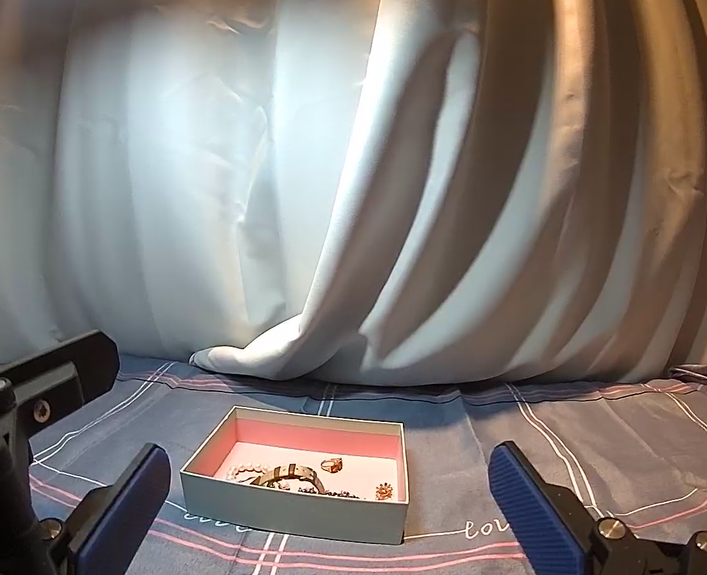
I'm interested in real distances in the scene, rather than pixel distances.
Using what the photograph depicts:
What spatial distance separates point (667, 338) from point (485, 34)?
0.660 meters

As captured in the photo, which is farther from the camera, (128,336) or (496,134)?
(128,336)

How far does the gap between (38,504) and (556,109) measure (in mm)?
764

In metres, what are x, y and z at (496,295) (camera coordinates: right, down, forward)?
(0.195, 0.008, 0.518)

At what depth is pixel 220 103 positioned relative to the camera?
0.536 metres

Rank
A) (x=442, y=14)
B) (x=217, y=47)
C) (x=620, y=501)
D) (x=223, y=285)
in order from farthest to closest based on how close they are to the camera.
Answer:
(x=223, y=285), (x=217, y=47), (x=442, y=14), (x=620, y=501)

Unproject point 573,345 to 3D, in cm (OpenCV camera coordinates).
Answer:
(36.6, 8.8, 58.5)

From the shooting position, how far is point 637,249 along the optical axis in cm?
54.2

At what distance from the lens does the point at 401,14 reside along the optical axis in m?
0.378

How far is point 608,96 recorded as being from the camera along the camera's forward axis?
0.476m

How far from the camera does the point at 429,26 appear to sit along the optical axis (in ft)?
1.231

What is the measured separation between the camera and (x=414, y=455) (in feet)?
1.412

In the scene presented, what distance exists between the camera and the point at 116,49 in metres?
0.440

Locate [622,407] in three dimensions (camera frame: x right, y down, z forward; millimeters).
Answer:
(438, 178, 514)

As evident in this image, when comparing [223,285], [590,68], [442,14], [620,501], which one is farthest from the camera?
[223,285]

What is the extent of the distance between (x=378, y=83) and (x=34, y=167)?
0.600 meters

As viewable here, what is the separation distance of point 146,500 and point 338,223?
386mm

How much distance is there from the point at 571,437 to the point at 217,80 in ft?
2.332

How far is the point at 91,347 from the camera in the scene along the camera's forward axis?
0.301 ft

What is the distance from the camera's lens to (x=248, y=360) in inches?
21.82

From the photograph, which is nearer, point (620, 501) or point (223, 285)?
point (620, 501)

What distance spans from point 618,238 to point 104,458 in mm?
802

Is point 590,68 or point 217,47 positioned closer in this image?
point 590,68
